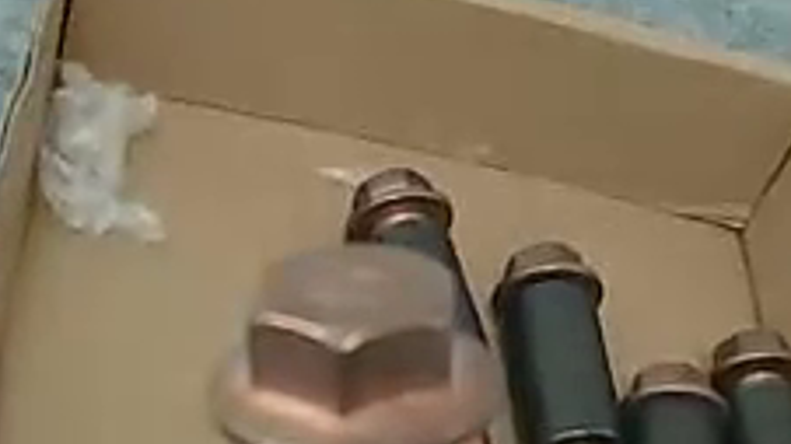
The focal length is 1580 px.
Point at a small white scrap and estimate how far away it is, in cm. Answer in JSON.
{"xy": [96, 148], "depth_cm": 28.5}
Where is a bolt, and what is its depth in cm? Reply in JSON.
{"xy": [362, 382], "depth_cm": 10.9}
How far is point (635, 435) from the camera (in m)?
0.278
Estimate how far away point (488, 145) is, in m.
0.326
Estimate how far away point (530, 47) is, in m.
0.311
